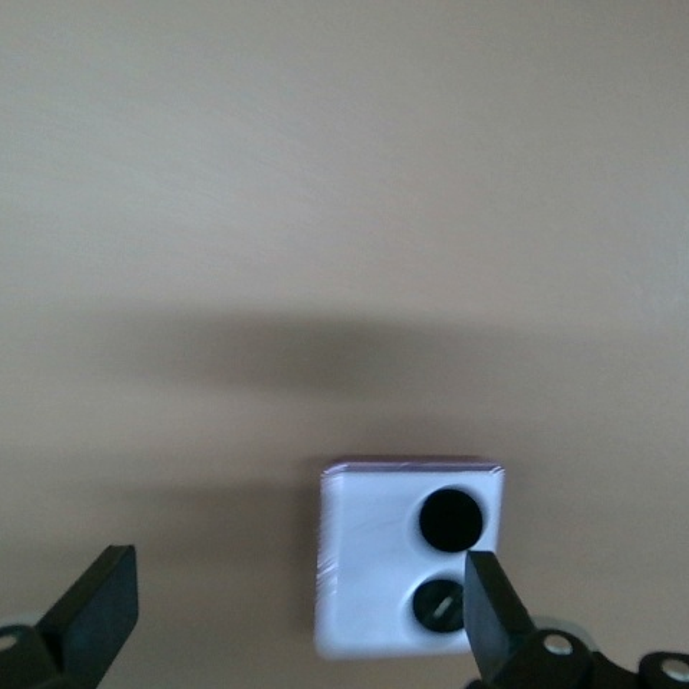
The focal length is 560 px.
What is the remaining forward travel for the fingers to reach the lilac-white phone @ (409, 553) in cm?
~6.2 centimetres
Left or right of the gripper: the lilac-white phone @ (409, 553)?
right
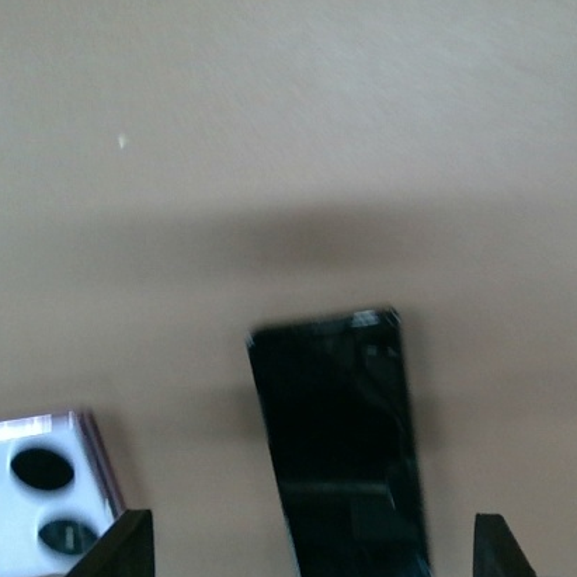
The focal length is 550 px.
What is the remaining forward travel for the fingers to reach the lilac-white phone @ (24, 494) in cm?
~9.8 centimetres
Left or right of the gripper: the lilac-white phone @ (24, 494)?
left
